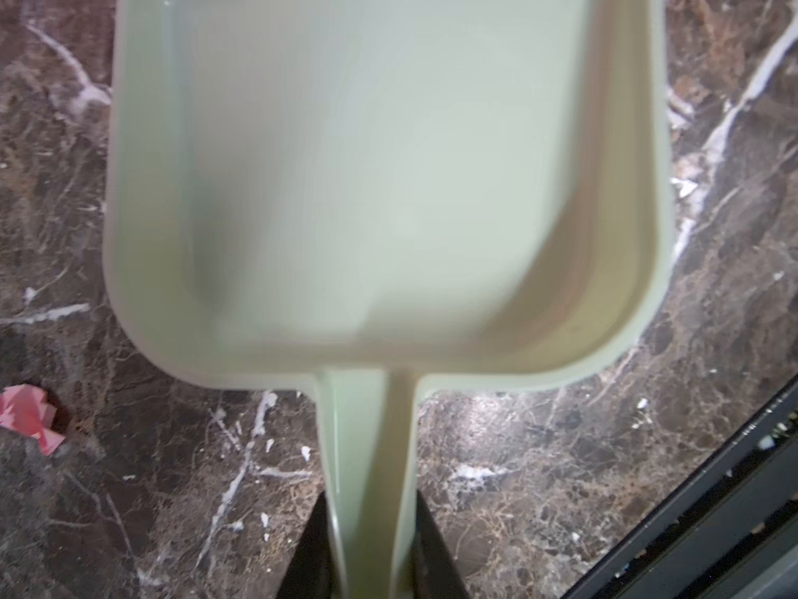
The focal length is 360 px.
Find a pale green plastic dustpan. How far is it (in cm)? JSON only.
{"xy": [368, 164], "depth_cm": 10.0}
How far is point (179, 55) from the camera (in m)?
0.103
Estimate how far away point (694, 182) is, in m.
0.159
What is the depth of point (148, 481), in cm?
23.6
